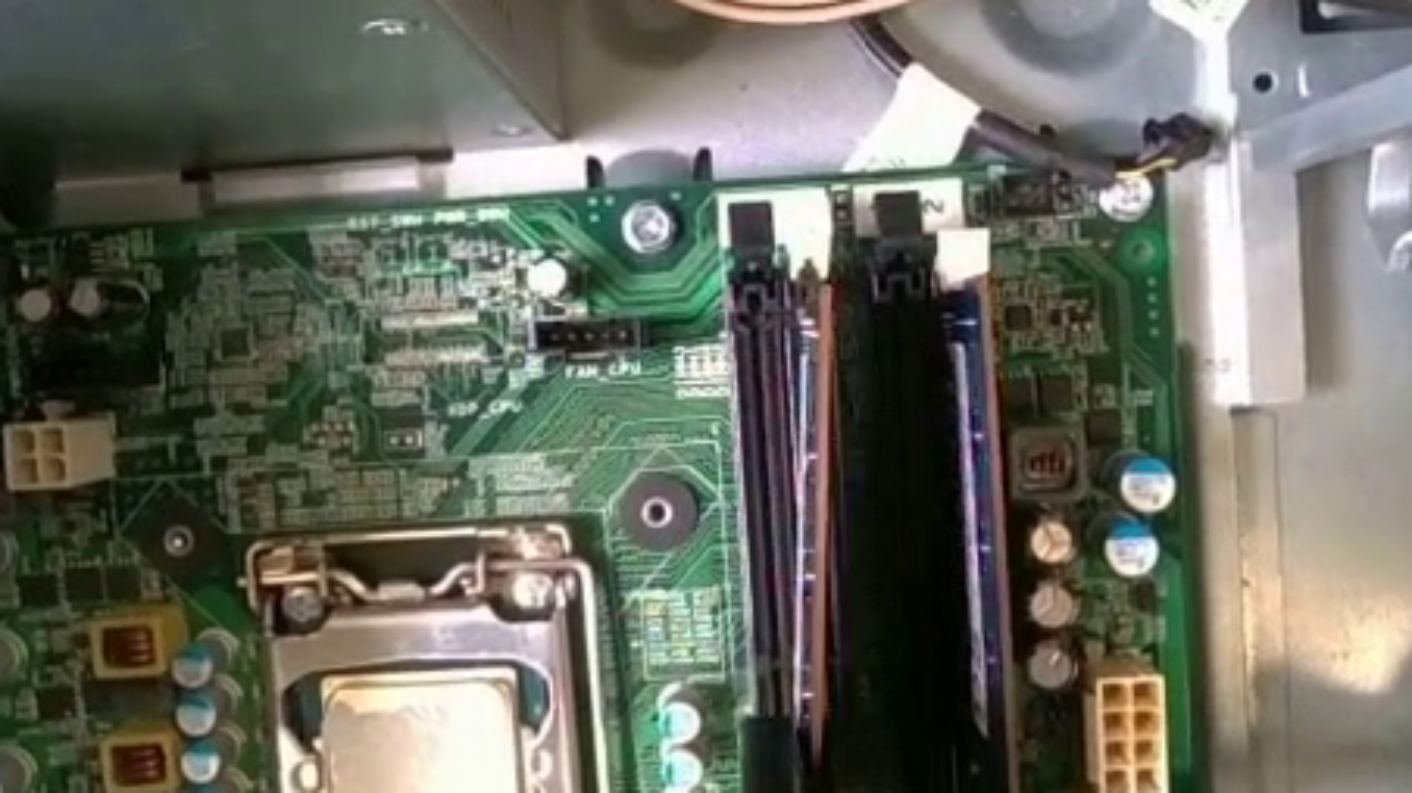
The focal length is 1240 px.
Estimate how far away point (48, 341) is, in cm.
19.1
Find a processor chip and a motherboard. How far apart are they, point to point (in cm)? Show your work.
Processor chip: pixel (420, 744), depth ≈ 18.8 cm
Motherboard: pixel (198, 582), depth ≈ 19.2 cm
Gap in the image plane ≈ 4.3 cm
Depth gap = 19.2 - 18.8 = 0.4 cm
Straight-line distance = √(gap in the image plane² + depth gap²) = √(4.3² + 0.4²) = 4.3 cm
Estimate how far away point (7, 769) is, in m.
0.191
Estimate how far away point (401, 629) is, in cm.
18.8
